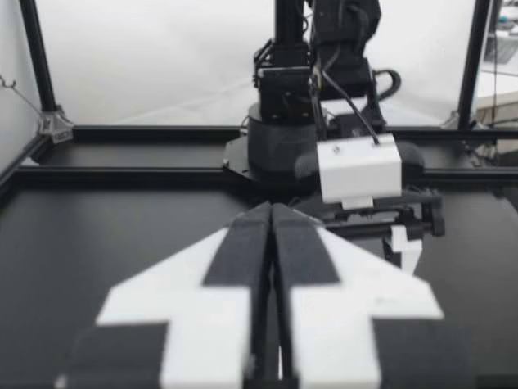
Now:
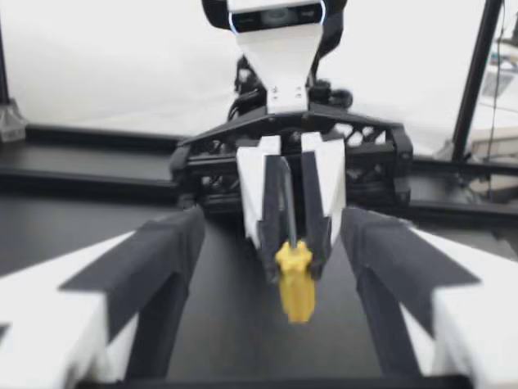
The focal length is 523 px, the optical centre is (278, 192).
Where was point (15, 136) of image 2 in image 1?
[64, 137]
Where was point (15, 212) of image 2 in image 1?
[75, 204]
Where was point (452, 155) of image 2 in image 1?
[458, 124]
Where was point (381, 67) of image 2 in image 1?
[387, 47]
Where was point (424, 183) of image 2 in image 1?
[434, 152]
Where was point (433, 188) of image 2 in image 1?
[442, 156]
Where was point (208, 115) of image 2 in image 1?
[232, 104]
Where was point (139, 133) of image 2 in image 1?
[172, 126]
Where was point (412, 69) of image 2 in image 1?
[415, 47]
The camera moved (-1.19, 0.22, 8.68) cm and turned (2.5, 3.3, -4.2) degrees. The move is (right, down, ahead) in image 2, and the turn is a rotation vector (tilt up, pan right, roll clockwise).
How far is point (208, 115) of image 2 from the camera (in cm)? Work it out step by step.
Match in image 1: (232, 104)
Lens distortion: small
With the camera's turn undone = (232, 104) rotated by (-2.5, -3.3, 4.2) degrees = (208, 123)
Disparity in y = 123 - 115 = 8 px, too small to triangulate
Depth by eye ≈ 94.3 cm
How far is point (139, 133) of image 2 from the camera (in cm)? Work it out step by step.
Match in image 1: (172, 126)
Lens distortion: small
With the camera's turn undone = (172, 126) rotated by (-2.5, -3.3, 4.2) degrees = (145, 140)
Disparity in y = 140 - 133 = 7 px, too small to triangulate
Depth by eye ≈ 83.4 cm
